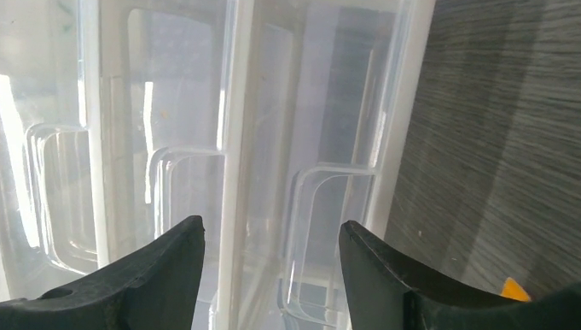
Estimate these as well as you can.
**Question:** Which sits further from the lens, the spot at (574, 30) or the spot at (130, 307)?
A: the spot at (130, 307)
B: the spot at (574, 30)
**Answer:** B

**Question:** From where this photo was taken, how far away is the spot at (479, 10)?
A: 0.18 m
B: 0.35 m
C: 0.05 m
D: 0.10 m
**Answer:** A

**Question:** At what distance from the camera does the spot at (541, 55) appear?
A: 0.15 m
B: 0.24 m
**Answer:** A

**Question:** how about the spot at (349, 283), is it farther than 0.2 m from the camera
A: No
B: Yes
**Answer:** A

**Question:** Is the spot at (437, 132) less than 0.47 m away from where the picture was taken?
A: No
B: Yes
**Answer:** B

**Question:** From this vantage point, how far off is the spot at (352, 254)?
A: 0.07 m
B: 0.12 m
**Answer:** B

